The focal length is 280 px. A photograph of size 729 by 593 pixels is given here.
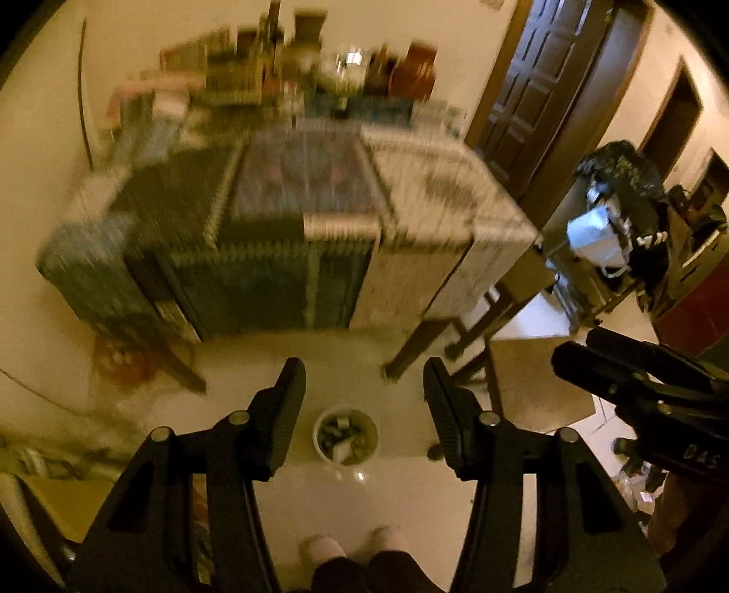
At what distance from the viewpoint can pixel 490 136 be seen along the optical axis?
63.08 inches

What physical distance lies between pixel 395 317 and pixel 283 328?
0.601ft

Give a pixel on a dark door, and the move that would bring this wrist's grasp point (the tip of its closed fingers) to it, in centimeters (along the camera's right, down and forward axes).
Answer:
(538,82), offset (106.6, -132.4, 95.2)

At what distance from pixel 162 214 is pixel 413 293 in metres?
0.361

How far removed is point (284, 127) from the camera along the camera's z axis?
421 millimetres

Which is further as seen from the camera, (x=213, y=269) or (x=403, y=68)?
(x=403, y=68)

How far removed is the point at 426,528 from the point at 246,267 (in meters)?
0.922

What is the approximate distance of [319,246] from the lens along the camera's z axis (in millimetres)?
292

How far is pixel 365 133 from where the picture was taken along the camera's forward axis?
0.451 m

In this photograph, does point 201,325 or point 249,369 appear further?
point 249,369

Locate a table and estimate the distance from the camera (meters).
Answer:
[319, 219], 0.296 meters

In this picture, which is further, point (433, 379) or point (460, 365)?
point (460, 365)

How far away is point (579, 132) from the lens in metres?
1.014

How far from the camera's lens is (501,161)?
1610mm

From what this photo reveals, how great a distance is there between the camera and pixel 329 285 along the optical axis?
35.2cm

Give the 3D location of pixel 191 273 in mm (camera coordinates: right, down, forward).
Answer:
(-197, -23, 274)

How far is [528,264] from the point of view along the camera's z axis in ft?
2.466

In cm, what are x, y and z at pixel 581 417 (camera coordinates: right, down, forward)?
(54.7, 31.0, 49.3)

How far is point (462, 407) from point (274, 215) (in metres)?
0.272

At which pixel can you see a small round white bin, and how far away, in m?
[345,437], 0.730 m
